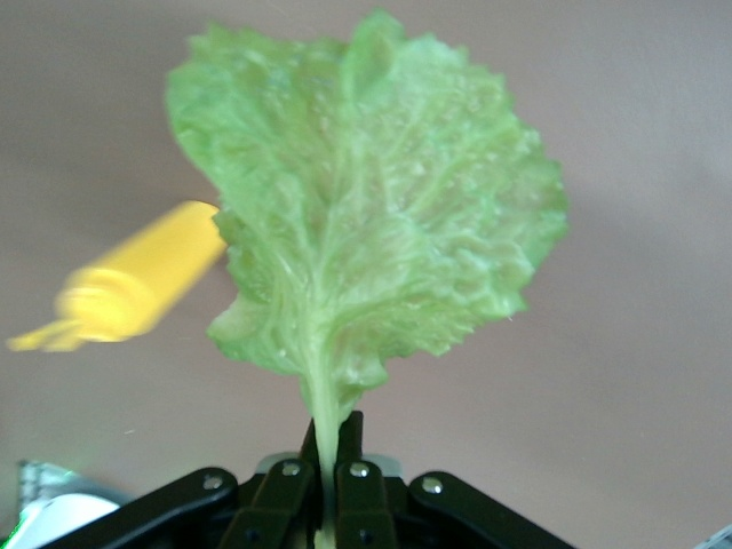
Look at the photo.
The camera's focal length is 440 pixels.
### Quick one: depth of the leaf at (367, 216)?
0.139 m

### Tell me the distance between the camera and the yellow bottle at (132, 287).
0.260 m

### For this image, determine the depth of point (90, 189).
0.379 m

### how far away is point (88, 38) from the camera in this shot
0.323 m

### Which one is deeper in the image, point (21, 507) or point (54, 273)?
point (21, 507)

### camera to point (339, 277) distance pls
0.142 m

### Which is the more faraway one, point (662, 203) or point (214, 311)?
point (214, 311)

